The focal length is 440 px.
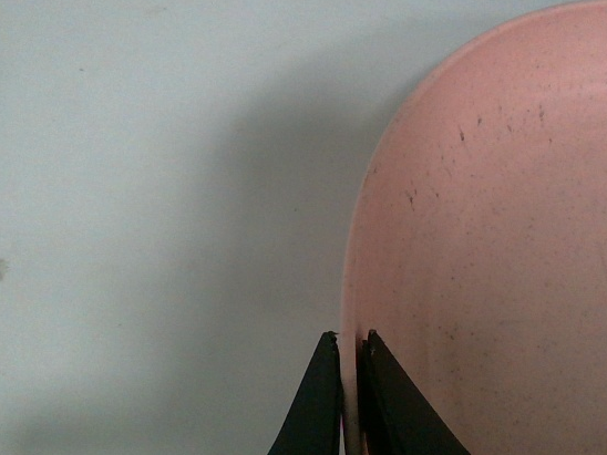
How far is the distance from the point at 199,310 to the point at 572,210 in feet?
0.382

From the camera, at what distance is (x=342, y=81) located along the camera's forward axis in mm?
157

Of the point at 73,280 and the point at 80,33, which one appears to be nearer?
the point at 73,280

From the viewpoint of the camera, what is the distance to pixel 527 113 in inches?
5.69

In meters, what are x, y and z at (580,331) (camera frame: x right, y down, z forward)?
(0.076, 0.029, 0.120)

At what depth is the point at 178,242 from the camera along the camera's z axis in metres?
0.132

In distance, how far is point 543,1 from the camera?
17.4cm

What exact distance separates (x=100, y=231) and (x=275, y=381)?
0.225 feet

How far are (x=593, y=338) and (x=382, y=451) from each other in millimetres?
82

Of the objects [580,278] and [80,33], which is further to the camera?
[80,33]

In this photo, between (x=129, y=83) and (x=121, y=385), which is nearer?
(x=121, y=385)

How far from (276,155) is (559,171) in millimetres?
91

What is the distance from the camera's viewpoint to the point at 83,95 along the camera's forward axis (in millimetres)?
151

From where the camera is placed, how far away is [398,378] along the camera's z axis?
0.082m

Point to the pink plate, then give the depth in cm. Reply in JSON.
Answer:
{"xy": [511, 260], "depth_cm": 12.7}

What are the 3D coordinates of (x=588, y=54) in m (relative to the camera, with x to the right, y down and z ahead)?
(0.093, -0.056, 0.146)

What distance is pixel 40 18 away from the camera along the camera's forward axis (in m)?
0.163

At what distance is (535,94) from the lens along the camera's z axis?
14.5 cm
